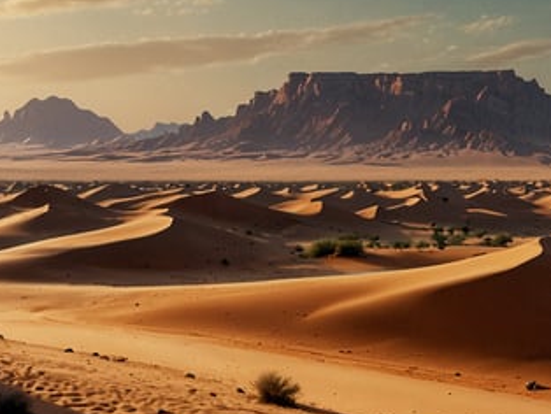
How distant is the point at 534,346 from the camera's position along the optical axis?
1782 centimetres

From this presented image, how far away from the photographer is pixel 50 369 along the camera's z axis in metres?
13.3

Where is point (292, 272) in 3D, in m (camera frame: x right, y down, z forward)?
(0.75, 2.95, 34.81)

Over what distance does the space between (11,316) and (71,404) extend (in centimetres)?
1411

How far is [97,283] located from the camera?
108 ft

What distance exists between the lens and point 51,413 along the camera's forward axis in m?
10.0

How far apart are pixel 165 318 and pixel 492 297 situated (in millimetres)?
9448

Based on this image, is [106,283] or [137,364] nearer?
[137,364]

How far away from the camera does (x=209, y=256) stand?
38.3m

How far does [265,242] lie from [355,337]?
2391 cm

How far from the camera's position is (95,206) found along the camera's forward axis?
59432 millimetres

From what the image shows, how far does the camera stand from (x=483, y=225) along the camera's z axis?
61689 mm

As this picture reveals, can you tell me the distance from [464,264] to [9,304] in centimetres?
1540

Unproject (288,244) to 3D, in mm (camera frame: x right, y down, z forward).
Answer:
(777, 2209, 45351)

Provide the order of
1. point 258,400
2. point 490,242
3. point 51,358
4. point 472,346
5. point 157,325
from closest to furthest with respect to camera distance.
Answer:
point 258,400 < point 51,358 < point 472,346 < point 157,325 < point 490,242

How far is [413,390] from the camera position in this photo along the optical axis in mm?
14623

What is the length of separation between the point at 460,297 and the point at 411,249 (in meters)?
18.5

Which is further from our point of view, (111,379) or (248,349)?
(248,349)

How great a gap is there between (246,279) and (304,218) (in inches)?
950

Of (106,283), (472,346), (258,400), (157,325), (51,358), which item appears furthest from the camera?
(106,283)

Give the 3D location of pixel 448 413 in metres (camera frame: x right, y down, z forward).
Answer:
(2.86, 3.41, 12.90)

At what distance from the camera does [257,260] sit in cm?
3876
